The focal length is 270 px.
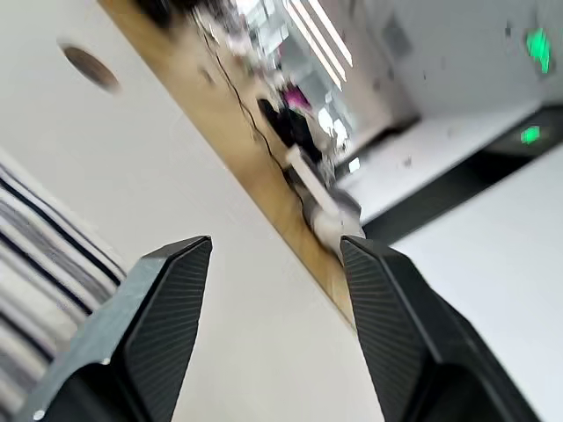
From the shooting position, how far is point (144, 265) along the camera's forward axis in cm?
7.2

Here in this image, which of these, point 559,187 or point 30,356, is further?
point 559,187

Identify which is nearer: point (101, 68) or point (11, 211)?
point (11, 211)

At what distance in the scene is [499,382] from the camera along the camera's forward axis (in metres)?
0.047

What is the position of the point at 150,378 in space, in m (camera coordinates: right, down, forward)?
(-0.029, 0.034, 0.061)

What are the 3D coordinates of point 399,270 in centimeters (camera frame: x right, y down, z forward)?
(3.1, 1.1, 6.9)

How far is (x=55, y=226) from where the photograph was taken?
14.3cm

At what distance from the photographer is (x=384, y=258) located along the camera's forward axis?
73 mm

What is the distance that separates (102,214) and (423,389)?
0.190m

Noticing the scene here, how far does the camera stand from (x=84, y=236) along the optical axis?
0.154 meters

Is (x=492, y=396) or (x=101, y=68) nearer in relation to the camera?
(x=492, y=396)

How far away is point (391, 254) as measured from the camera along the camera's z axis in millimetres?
75

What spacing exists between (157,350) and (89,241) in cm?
12.3

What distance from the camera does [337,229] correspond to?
508 millimetres

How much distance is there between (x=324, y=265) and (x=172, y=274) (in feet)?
1.510

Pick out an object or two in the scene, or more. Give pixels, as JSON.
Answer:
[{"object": "T-shirt", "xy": [36, 254]}]

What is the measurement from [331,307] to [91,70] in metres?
0.413

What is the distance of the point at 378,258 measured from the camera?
7.3 centimetres
